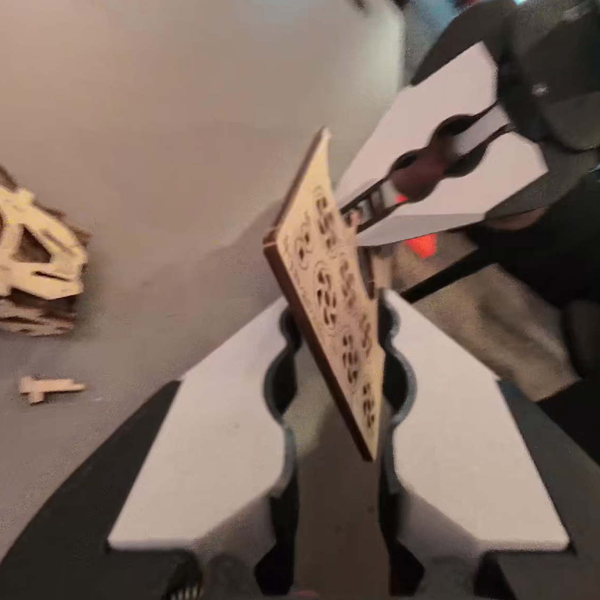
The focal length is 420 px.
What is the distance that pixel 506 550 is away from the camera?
0.06m

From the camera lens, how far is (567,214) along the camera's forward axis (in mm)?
311

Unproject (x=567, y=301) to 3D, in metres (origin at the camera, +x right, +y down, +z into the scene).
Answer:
(0.243, 0.002, 0.360)

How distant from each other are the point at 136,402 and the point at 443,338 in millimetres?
113

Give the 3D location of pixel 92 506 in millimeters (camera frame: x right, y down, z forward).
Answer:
(-33, 33, 68)

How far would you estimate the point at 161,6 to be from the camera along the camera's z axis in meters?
0.26

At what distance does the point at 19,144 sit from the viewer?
0.18m

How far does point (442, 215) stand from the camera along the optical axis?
0.583 ft

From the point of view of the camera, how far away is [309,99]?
0.32 m

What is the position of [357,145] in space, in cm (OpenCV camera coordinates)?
(4.7, -11.8, 33.7)

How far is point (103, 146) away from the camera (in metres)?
0.20

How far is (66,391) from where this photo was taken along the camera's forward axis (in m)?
0.15

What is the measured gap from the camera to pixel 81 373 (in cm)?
15.2
